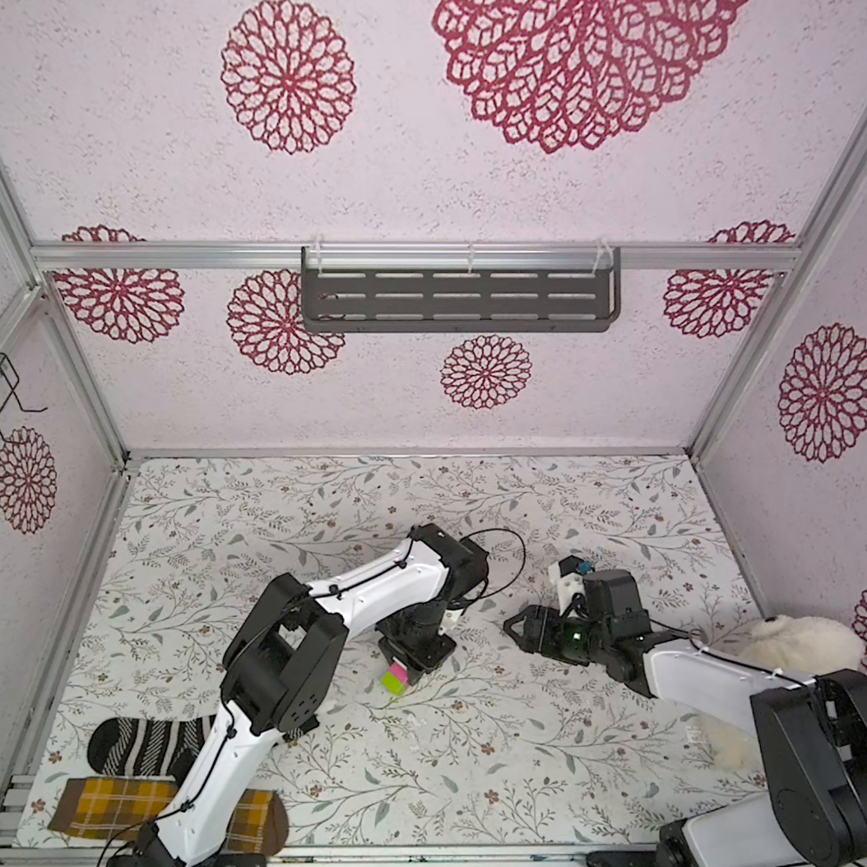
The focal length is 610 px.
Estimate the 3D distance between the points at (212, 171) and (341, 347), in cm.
34.5
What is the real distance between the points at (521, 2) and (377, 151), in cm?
23.4
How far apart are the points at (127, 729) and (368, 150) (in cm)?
88.1
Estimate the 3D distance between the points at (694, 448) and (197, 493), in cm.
100.8
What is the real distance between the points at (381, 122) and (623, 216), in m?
0.386
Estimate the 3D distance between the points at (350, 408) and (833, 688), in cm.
89.2
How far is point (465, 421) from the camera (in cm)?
123.7
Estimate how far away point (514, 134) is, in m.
0.834
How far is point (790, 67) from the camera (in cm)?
77.7
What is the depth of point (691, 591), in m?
1.037
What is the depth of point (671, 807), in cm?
81.9
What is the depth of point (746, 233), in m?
0.944
